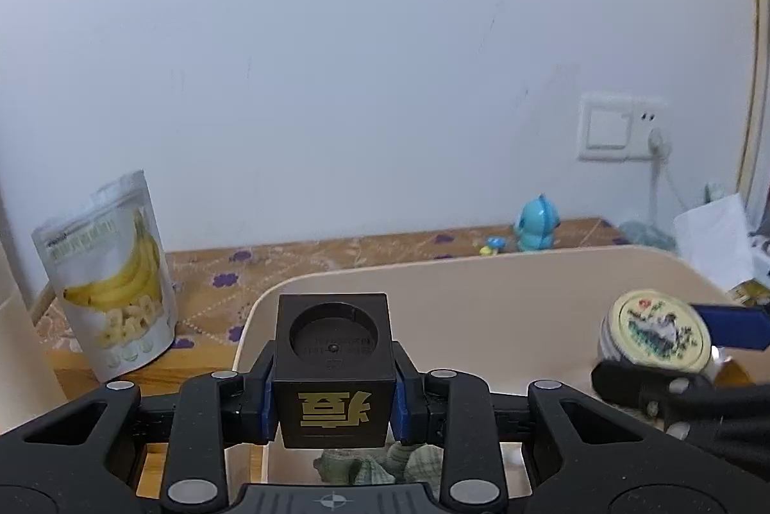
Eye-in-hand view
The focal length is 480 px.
Does this frame include the beige bin? (yes/no) Yes
What's the grasp width for the black cube? If something is missing from the image, reply "skip". 3.1 cm
Need depth of the banana snack pouch from the camera. If something is missing from the image, reply "skip". 36.2 cm
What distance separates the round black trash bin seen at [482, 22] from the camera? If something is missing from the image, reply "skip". skip
